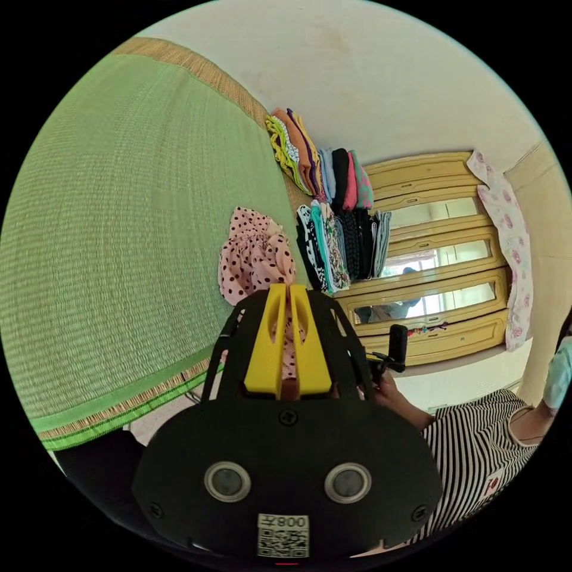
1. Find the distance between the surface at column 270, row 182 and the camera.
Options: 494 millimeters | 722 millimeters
494 millimeters
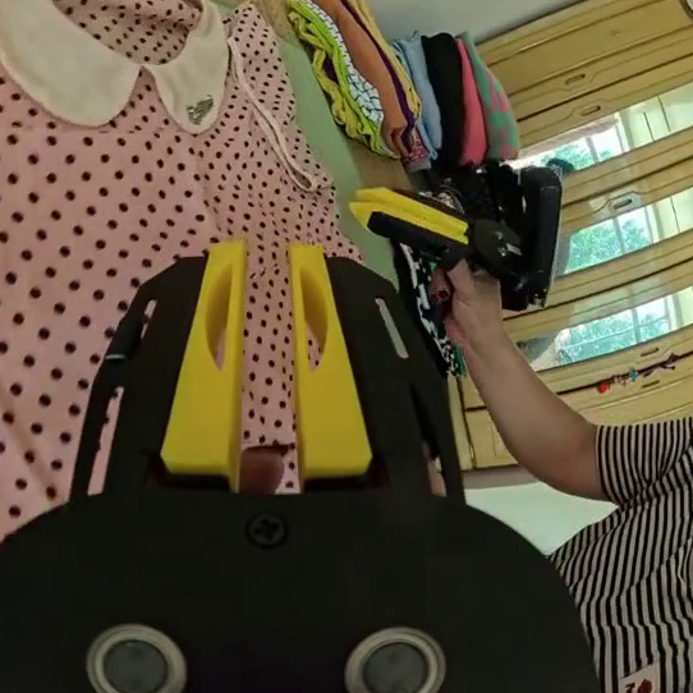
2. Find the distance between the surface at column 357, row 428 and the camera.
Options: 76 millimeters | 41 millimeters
76 millimeters
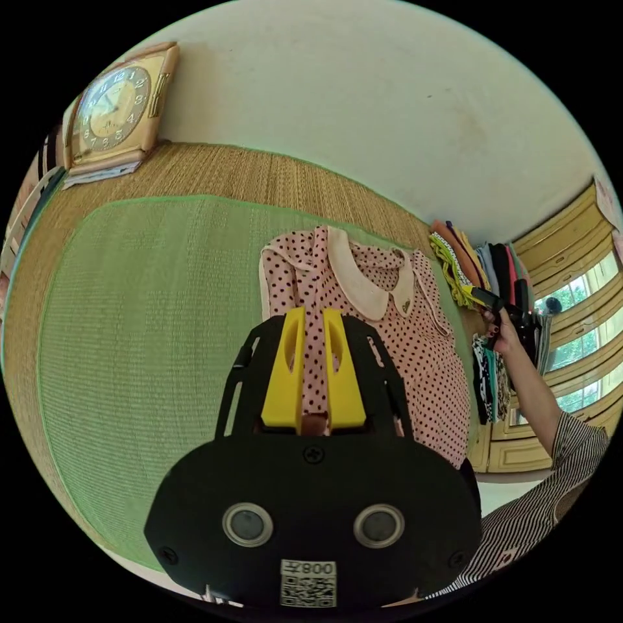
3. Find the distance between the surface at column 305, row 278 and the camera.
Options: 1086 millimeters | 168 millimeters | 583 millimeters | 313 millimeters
313 millimeters
